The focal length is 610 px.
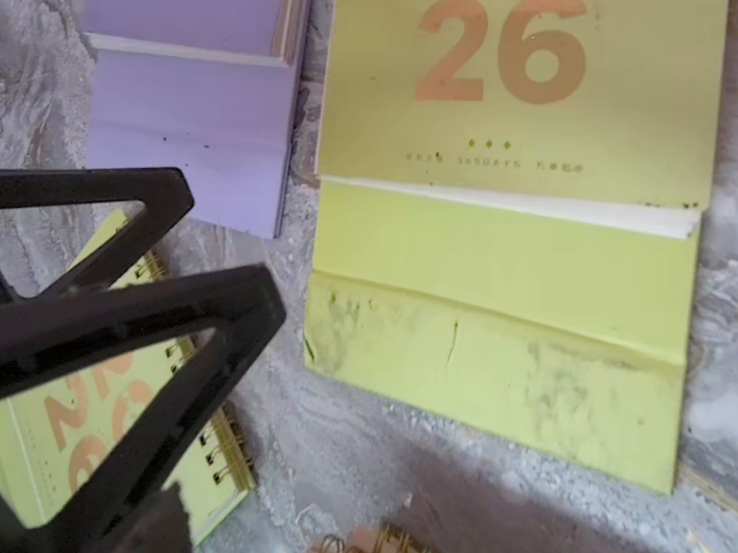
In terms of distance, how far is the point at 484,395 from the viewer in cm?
22.2

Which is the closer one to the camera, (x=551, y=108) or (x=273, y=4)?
(x=551, y=108)

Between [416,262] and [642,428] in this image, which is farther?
[416,262]

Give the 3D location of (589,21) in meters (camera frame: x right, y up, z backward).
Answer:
(0.071, 0.077, -0.180)

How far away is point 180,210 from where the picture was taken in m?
0.23

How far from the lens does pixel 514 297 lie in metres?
0.21

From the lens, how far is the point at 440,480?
0.791 feet

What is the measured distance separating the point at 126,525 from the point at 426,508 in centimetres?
16.7

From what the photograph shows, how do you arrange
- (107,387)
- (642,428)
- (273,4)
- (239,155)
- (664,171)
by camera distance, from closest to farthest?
(664,171), (642,428), (273,4), (239,155), (107,387)

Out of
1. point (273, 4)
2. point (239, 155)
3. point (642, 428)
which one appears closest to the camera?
point (642, 428)

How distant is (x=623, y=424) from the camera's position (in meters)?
0.19

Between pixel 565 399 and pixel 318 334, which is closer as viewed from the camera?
pixel 565 399

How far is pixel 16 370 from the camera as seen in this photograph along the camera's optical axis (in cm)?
11.7

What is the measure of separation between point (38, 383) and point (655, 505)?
0.565 ft

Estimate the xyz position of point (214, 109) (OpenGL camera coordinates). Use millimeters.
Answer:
(-73, 78, -305)

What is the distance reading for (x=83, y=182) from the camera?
210 millimetres

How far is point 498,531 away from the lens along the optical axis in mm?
227

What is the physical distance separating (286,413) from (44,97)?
0.850ft

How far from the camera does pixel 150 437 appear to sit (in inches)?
5.51

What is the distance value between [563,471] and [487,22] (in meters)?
0.15

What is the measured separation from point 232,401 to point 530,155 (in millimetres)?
184

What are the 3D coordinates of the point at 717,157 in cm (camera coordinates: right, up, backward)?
(10.9, 3.4, -17.4)

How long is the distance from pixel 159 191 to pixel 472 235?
11.0 centimetres
